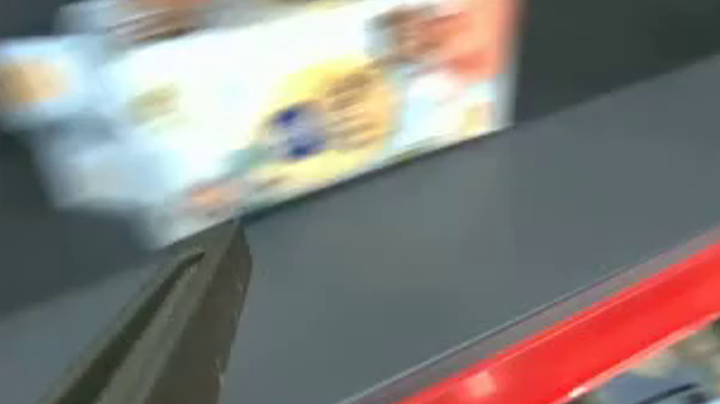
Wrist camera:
### Give me the depth of the point at 623,91. Tell me briefly.
Roughly 504 mm from the viewpoint.

### At what distance from the camera does the pale blue pack at 272,72 appear? Answer in a sentence.
It's 392 mm away.

### What's the depth of the point at 504,245 in this frame? Tell me briefly.
Roughly 394 mm.

### Range to the point at 464,74? Answer in a sentence.
It's roughly 426 mm from the lens.

### how far between the point at 257,184 and the pale blue pack at 272,72
Answer in a sentence.
My estimate is 60 mm.

### What is the distance between the camera and the point at 566,98? Tell me briefly.
501 mm.

### How far away does the point at 257,184 sit from the point where this was shot? Tell me briefly.
421 mm or so.

